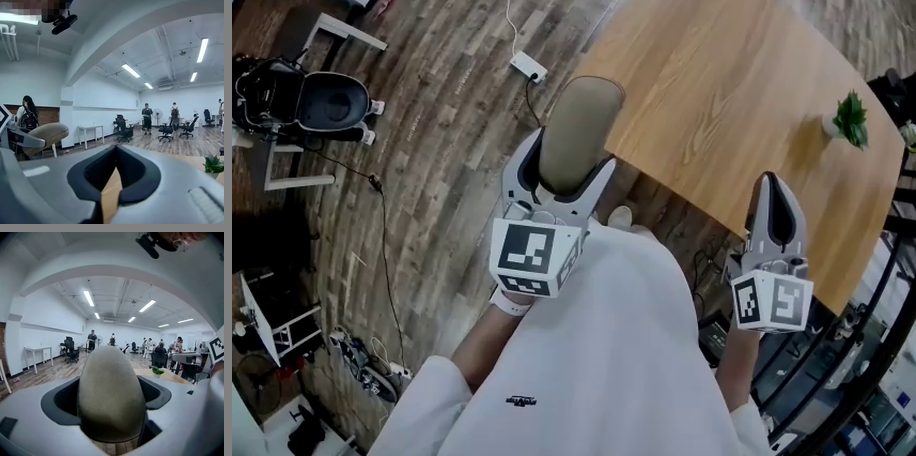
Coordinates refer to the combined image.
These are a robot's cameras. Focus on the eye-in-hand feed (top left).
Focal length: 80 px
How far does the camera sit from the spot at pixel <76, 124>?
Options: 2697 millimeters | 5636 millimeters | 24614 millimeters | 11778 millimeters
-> 2697 millimeters
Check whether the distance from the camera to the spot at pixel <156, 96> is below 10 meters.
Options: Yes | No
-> Yes
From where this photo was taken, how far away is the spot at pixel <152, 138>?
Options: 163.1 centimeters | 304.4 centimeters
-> 304.4 centimeters
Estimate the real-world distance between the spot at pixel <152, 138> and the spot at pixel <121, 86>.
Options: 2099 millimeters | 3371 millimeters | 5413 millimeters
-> 3371 millimeters
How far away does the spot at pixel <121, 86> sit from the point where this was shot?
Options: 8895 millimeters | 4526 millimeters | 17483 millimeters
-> 4526 millimeters
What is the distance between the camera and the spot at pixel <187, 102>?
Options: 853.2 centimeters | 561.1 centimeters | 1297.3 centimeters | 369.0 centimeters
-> 369.0 centimeters
